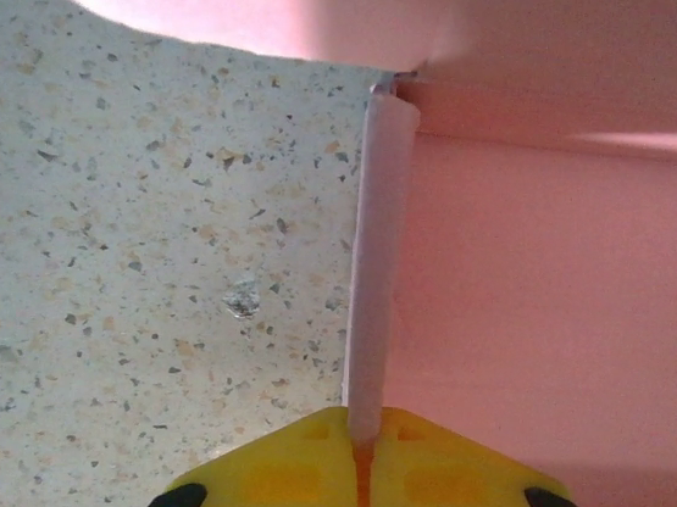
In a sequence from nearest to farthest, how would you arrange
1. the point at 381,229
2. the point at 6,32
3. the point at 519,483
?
the point at 519,483
the point at 381,229
the point at 6,32

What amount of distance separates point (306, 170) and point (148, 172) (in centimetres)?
3.6

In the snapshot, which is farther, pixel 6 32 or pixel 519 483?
pixel 6 32

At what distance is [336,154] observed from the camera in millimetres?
110

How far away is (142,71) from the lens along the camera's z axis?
0.10 meters

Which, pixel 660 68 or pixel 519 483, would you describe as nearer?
pixel 519 483

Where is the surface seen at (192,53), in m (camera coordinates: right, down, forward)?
(-0.032, -0.044, 0.105)

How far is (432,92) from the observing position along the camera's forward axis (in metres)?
0.10

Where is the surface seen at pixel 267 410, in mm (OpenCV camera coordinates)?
(-18, 39, 119)

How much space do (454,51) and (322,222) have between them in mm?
51

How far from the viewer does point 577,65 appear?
4.34 inches

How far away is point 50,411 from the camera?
0.12m

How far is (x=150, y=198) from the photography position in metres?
0.11

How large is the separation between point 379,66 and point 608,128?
0.185 feet

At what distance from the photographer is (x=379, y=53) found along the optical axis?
11.1 cm

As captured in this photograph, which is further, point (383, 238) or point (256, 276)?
point (256, 276)

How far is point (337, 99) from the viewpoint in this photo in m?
0.11

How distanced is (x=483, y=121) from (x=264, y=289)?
0.213 feet

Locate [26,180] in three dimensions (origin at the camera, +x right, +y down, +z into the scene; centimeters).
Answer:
(-6.9, -1.6, 10.8)

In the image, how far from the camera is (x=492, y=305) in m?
0.12

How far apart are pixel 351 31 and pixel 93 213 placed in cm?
7.2

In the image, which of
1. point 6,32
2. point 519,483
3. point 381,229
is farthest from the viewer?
point 6,32

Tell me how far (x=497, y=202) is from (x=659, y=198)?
0.141ft
